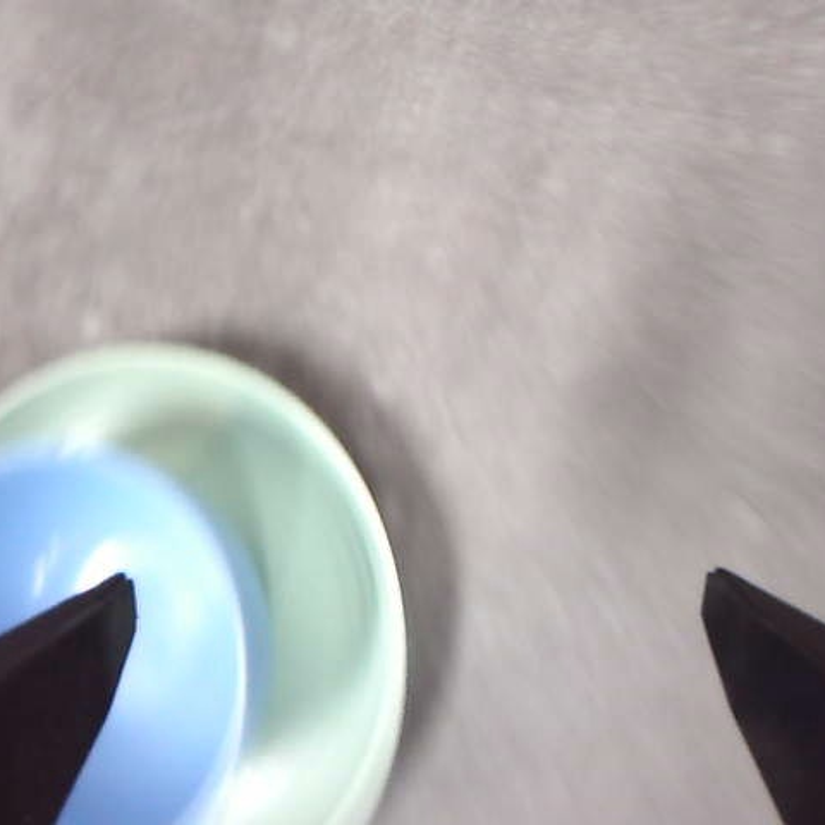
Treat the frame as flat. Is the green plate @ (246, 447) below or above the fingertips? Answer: Above.
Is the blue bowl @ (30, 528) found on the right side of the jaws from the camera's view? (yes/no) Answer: No.
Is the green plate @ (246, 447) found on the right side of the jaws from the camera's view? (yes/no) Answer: No.
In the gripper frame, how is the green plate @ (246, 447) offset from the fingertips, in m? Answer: Left 0.062 m; down 0.040 m; forward 0.147 m.
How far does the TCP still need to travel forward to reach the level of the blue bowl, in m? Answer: 0.127 m.
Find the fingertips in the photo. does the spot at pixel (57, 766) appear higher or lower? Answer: Lower.
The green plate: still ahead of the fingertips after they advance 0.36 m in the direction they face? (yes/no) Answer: No.
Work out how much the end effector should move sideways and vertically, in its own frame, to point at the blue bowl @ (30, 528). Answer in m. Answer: Left 0.132 m; down 0.060 m.
